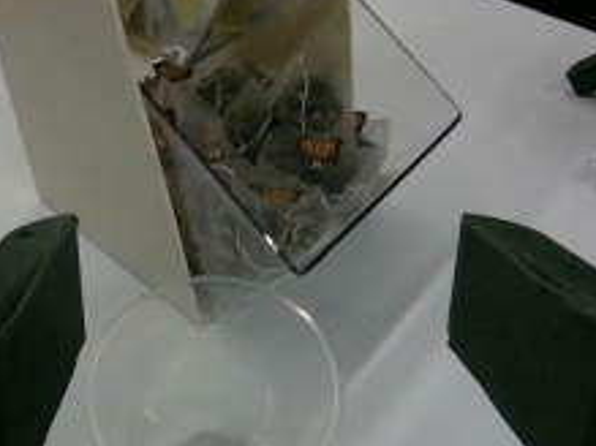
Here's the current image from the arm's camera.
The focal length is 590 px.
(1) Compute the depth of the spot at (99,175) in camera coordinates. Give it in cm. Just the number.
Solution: 25.4
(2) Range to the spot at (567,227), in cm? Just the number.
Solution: 35.2
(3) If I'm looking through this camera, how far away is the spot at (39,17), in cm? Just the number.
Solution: 21.2
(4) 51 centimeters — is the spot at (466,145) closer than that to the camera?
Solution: yes
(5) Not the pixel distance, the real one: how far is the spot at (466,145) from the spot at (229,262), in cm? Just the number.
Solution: 21.2
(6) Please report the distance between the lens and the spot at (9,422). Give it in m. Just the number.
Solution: 0.068
